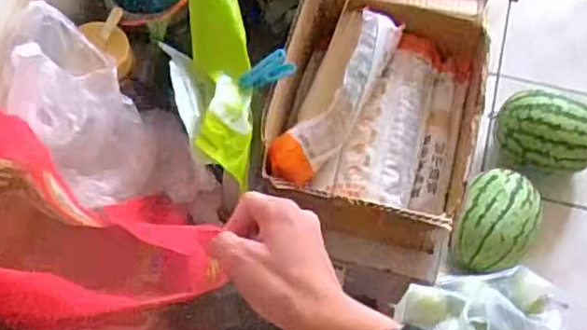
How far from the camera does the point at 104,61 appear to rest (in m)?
0.59

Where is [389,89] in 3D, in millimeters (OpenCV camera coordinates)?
(114, -90, 773)

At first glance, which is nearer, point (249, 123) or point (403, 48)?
point (249, 123)

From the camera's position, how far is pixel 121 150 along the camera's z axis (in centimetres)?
63.9

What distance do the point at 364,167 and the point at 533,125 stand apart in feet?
2.26

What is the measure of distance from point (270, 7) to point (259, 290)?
1.380 feet

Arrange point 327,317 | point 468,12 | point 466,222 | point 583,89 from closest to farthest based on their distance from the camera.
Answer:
point 327,317 < point 468,12 < point 466,222 < point 583,89

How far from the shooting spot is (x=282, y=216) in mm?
460

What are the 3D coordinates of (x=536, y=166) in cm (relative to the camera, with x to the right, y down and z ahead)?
(48.7, 0.3, 129.6)

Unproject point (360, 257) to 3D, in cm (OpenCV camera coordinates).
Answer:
(8.1, 11.2, 78.4)

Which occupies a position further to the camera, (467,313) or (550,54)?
(550,54)

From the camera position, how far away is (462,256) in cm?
127.8

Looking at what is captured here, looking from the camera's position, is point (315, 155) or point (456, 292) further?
point (456, 292)

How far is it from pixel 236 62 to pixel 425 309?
0.73m

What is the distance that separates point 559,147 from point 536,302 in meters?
0.31

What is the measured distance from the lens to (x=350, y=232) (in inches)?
30.78

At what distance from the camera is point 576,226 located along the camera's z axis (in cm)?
136.5

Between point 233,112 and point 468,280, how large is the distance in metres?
0.76

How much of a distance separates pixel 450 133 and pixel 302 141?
0.606 ft

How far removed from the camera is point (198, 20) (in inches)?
24.91

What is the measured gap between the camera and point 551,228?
140.2 centimetres

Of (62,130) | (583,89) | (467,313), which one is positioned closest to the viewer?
(62,130)

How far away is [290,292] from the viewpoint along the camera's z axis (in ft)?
1.42
